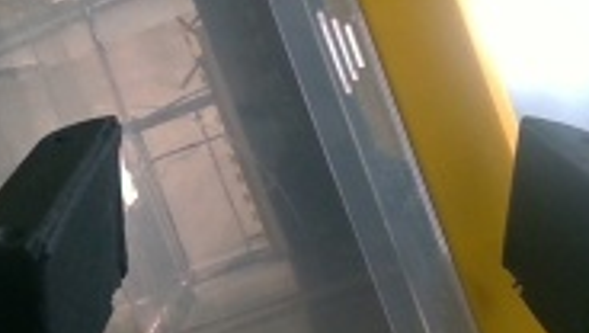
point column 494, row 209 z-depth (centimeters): 11.5
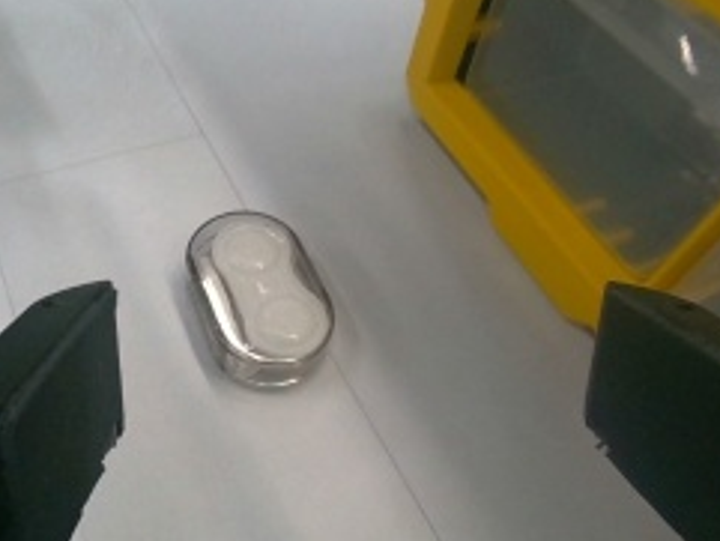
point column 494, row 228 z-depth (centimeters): 27.2
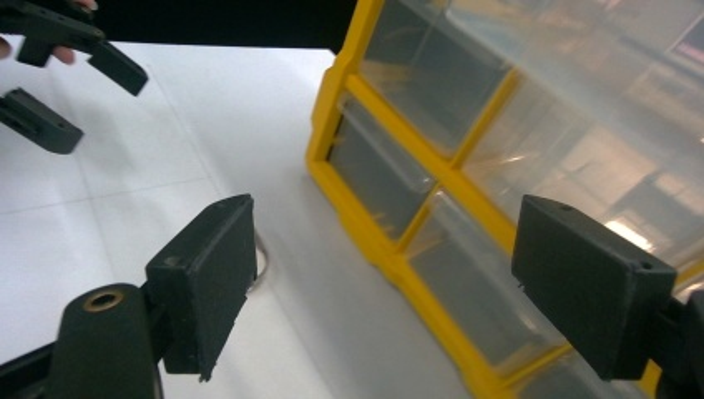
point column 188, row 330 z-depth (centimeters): 6.6
